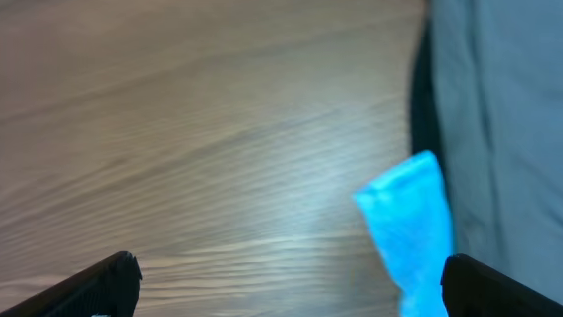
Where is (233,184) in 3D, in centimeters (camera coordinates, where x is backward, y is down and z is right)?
(-35.7, 2.8, -5.2)

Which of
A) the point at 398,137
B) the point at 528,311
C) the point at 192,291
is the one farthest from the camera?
the point at 192,291

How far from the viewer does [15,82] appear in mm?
440

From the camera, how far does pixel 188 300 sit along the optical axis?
13.84 inches

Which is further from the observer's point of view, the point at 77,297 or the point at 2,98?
the point at 2,98

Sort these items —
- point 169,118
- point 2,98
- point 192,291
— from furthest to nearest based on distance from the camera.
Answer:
1. point 2,98
2. point 169,118
3. point 192,291

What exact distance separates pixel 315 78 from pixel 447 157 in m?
0.156

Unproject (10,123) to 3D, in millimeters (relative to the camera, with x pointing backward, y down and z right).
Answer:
(-432, -46, -357)

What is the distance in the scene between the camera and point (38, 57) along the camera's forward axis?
0.437 metres

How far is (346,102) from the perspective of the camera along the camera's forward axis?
343 mm

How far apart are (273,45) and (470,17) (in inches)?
7.88

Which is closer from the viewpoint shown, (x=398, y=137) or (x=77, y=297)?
(x=77, y=297)

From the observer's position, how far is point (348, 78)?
1.133 ft

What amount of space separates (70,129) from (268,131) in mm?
257

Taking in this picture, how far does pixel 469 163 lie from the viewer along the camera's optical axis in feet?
0.906

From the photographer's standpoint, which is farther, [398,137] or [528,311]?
[398,137]

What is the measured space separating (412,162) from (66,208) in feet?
1.316

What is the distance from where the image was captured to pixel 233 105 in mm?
369

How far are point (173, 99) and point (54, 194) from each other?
19.0 centimetres

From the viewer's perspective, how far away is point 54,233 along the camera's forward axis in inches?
15.61

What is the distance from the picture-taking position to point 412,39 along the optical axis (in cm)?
33.6

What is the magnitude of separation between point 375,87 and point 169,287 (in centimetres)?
30.9

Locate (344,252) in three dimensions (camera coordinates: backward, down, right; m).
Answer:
(-0.324, 0.094, 0.063)
